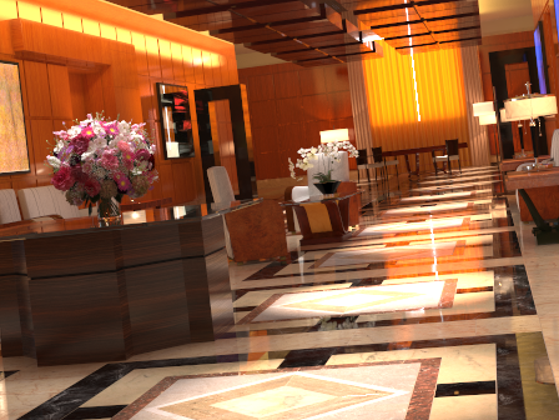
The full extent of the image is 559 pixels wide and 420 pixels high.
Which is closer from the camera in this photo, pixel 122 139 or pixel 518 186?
pixel 122 139

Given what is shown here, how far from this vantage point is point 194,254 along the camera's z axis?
6.36 metres

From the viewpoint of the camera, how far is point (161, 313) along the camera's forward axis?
629 centimetres

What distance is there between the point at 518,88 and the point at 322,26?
43.8ft

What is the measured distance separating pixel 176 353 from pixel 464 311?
66.0 inches

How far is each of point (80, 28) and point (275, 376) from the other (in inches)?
494

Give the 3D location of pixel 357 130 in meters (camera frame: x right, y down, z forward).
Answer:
(2.35, -2.39, 33.30)

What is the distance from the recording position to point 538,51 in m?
18.0

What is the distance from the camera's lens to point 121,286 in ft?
20.0

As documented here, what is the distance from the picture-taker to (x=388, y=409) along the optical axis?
433cm

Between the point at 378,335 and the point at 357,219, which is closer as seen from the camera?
the point at 378,335

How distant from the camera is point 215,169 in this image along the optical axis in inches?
416

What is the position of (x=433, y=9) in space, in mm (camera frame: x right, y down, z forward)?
(2778, -3615, 19858)

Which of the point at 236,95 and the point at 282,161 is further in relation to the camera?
the point at 282,161

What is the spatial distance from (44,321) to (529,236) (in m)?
5.52

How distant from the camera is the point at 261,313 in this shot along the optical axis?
7.29 meters

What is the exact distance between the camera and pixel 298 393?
478 centimetres

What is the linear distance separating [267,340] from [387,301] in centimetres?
124

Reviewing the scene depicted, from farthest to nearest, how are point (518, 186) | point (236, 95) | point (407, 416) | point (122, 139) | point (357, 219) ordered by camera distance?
point (236, 95) → point (357, 219) → point (518, 186) → point (122, 139) → point (407, 416)

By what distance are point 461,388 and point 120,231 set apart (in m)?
2.36

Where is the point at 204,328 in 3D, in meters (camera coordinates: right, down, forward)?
(-0.43, 0.67, 6.38)

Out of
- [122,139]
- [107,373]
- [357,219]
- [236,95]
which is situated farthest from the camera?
[236,95]

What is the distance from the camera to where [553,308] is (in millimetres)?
6235
